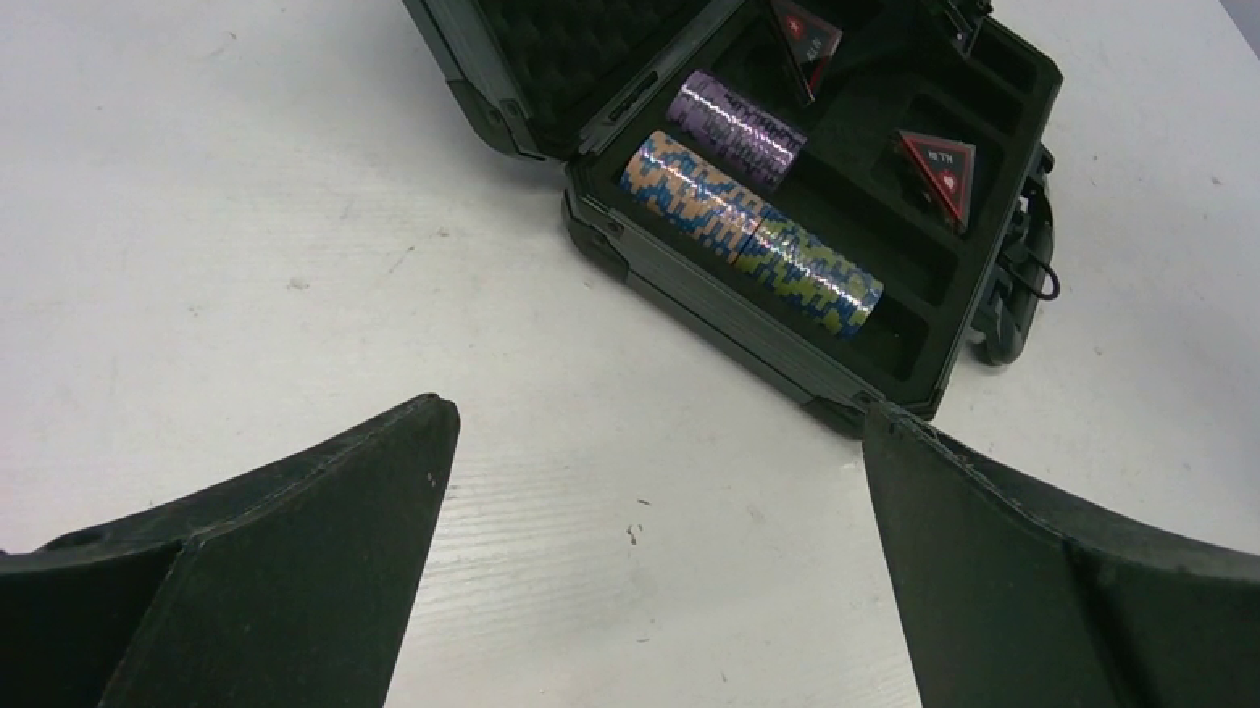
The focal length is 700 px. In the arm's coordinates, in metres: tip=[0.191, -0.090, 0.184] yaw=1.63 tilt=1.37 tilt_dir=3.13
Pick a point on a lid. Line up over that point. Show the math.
Lid: at (586, 2)
Going straight down, the gripper lands at: (543, 552)
Offset right in the picture ≈ -0.015 m (measured parallel to the ground, though from here the point appears right of the landing spot)
Offset up in the picture ≈ 0.236 m
Picture right, in the arm's axes = (cos(yaw), sin(yaw)) = (cos(1.63), sin(1.63)) = (-0.059, 0.998)
Picture up, in the arm's axes = (-sin(yaw), cos(yaw)) = (-0.998, -0.059)
Move = offset right × picture right + offset up × picture up = -0.015 × (-0.059, 0.998) + 0.236 × (-0.998, -0.059) = (-0.235, -0.029) m
New position = tip + move = (0.191, -0.090) + (-0.235, -0.029) = (-0.044, -0.119) m
Distance to move = √((-0.235)² + (-0.029)²) = 0.237 m
Already lined up (within 0.02 m)? 0.237 ≥ 0.02, so no
